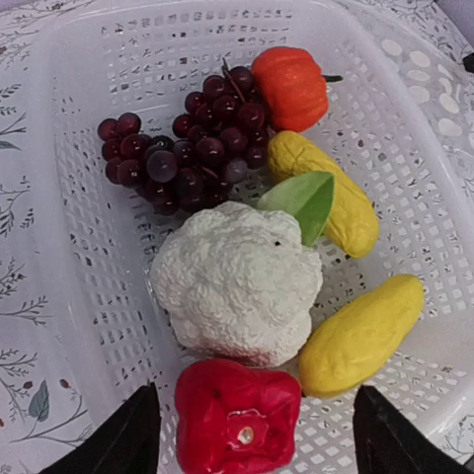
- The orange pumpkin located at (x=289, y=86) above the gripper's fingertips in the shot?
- Yes.
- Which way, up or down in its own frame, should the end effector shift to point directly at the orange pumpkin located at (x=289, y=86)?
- Move up.
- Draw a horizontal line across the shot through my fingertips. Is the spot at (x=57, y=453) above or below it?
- In the shot, the spot at (x=57, y=453) is below the fingertips.
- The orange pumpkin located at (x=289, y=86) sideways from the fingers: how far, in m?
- It's 0.025 metres to the right.
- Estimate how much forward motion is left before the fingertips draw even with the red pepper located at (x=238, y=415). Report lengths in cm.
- Something like 3.4 centimetres.
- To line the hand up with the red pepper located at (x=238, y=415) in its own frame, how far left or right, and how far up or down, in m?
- Move the gripper 0.009 metres to the left and 0.058 metres down.
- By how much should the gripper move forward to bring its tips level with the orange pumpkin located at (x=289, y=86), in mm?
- About 205 millimetres.
